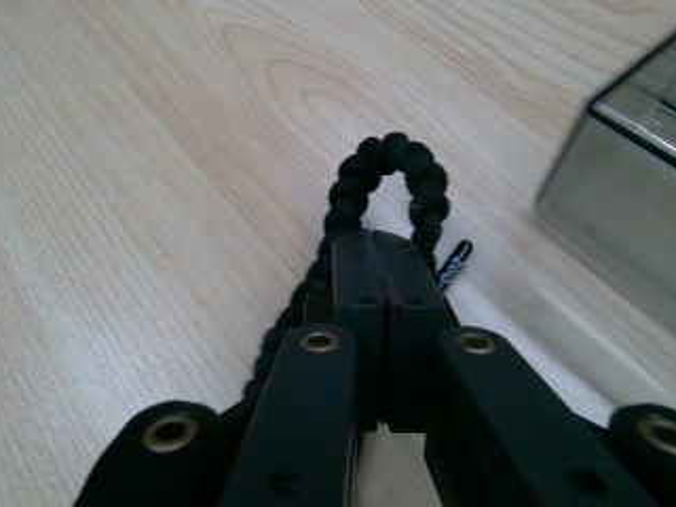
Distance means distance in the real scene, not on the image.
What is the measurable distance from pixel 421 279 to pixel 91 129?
13.0cm

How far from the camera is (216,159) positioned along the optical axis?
146 millimetres

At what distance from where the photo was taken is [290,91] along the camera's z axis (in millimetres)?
160

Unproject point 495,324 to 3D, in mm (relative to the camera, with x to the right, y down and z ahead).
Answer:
(40, 18, 116)

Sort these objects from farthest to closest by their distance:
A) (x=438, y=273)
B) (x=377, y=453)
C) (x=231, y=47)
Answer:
(x=231, y=47), (x=438, y=273), (x=377, y=453)

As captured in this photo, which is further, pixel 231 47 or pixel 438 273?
pixel 231 47

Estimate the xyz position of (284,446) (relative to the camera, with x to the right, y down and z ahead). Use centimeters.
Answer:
(-0.6, 2.2, 5.2)

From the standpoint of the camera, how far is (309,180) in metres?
0.140

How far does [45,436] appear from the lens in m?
0.105

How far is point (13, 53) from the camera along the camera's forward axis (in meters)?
0.176

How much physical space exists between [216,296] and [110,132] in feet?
0.249

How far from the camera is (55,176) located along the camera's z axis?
0.474 feet

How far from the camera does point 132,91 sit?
16.3cm

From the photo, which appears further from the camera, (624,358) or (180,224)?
(180,224)

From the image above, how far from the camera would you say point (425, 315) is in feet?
0.253

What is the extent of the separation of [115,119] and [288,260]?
85 millimetres

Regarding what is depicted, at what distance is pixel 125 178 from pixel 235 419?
107 millimetres
